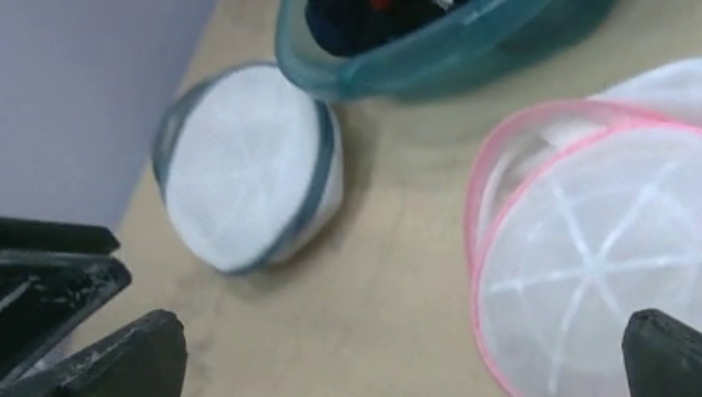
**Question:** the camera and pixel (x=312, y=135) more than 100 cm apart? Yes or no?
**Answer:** No

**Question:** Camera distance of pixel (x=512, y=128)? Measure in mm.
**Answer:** 410 mm

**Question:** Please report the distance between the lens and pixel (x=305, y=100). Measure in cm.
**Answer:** 53.8 cm

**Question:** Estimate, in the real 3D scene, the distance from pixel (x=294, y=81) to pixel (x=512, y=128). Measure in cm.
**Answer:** 15.0 cm

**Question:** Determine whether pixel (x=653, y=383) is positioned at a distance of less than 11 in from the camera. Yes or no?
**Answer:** Yes

